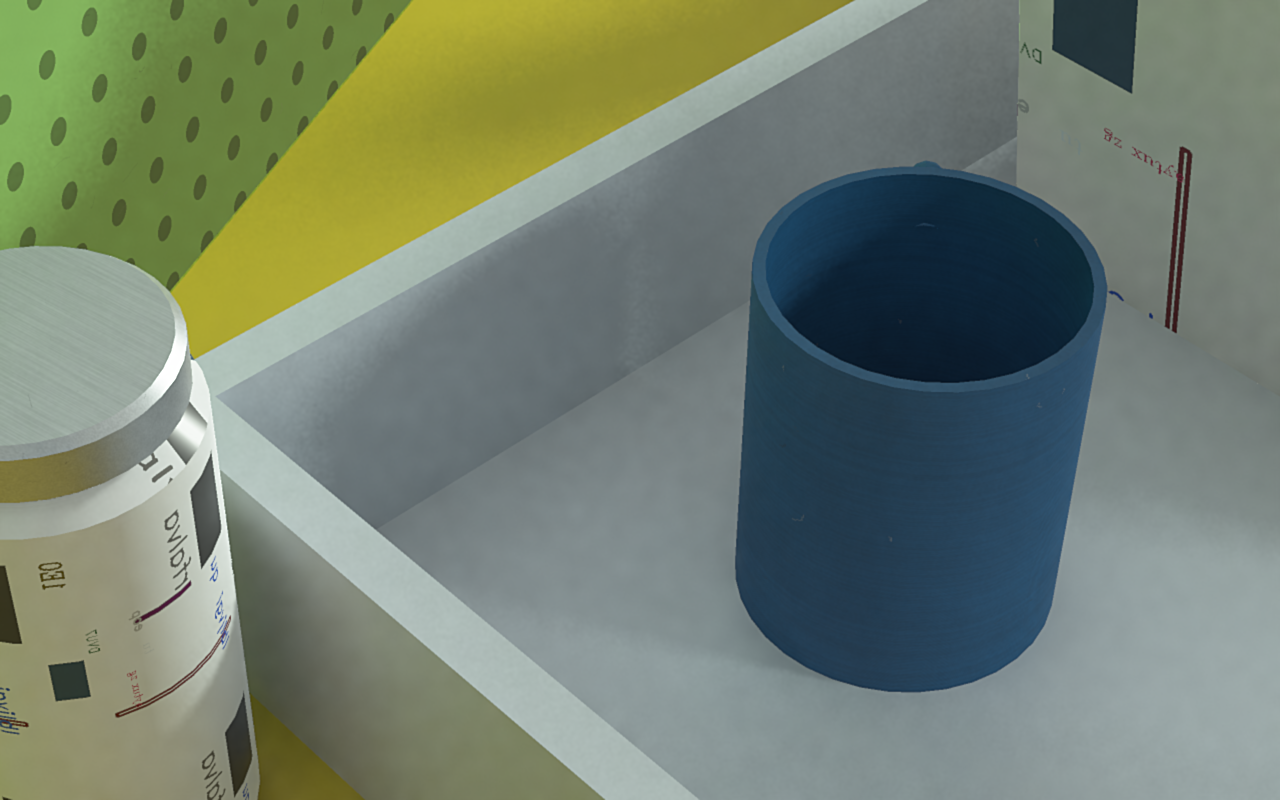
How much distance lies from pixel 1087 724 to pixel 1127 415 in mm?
112

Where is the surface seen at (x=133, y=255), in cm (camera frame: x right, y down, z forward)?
(-19.2, -5.5, 96.5)

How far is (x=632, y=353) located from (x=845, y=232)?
3.94 inches

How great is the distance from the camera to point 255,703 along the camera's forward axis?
615 millimetres

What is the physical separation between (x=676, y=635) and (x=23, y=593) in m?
0.188

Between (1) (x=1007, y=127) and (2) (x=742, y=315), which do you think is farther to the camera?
(1) (x=1007, y=127)

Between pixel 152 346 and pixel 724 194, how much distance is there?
231 mm

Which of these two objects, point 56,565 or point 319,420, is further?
point 319,420

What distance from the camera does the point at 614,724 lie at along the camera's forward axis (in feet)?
1.994

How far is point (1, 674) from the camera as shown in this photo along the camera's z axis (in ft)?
1.673

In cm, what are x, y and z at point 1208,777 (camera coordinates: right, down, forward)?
(13.3, 8.9, 59.8)

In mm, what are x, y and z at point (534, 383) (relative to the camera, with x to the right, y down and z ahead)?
(-28, -4, 671)

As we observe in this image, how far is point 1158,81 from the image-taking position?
2.161 ft

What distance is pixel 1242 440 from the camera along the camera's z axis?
2.246 feet

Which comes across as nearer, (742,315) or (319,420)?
(319,420)

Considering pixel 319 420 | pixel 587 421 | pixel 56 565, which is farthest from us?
pixel 587 421

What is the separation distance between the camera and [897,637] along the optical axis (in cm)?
60.3

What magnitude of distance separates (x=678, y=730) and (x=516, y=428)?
0.353 feet

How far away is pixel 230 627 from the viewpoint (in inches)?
21.39

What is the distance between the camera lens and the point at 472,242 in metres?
0.627

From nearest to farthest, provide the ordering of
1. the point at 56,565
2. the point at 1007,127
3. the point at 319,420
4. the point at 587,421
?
the point at 56,565 → the point at 319,420 → the point at 587,421 → the point at 1007,127

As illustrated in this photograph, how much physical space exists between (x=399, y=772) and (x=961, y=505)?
14.0cm

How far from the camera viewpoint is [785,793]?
1.945 ft
